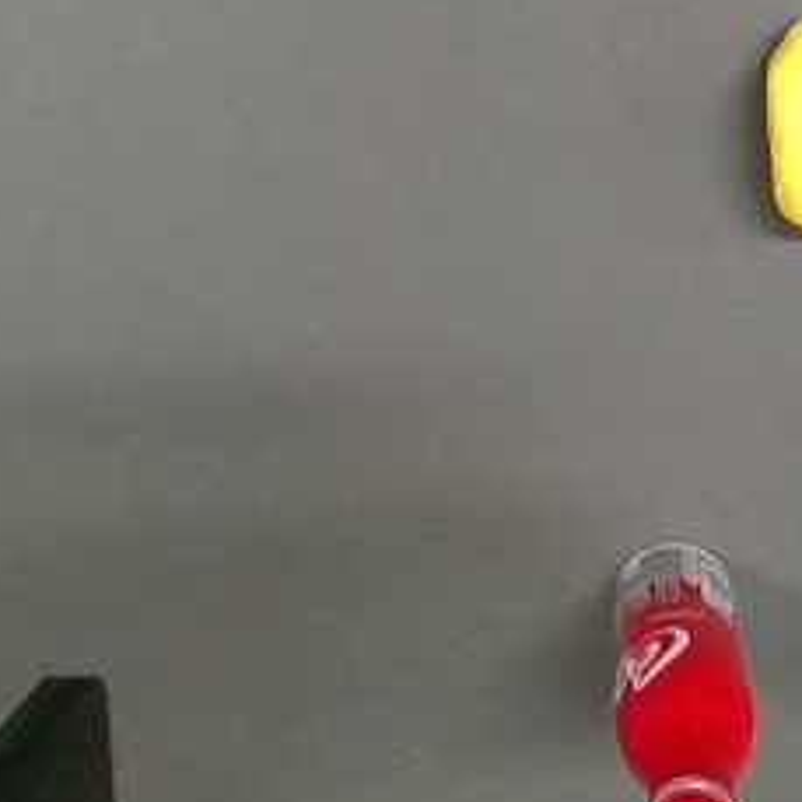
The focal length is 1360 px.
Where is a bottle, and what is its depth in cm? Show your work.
Location: (681, 677)
Endpoints: (618, 716), (754, 716)
Size in the image = 754 - 618 = 136 px
Actual size ≈ 5.1 cm
Distance = focal length · actual size / size in the image = 1360 · 5.1 / 136 = 51.0 cm
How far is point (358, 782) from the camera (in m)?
0.63
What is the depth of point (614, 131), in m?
0.57
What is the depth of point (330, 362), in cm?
59.3
